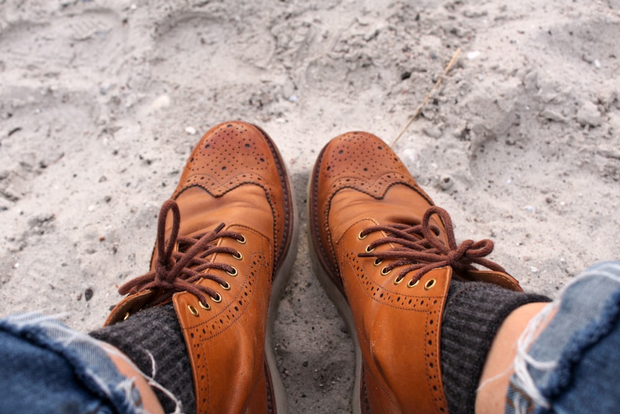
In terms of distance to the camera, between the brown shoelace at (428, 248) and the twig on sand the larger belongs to the twig on sand.
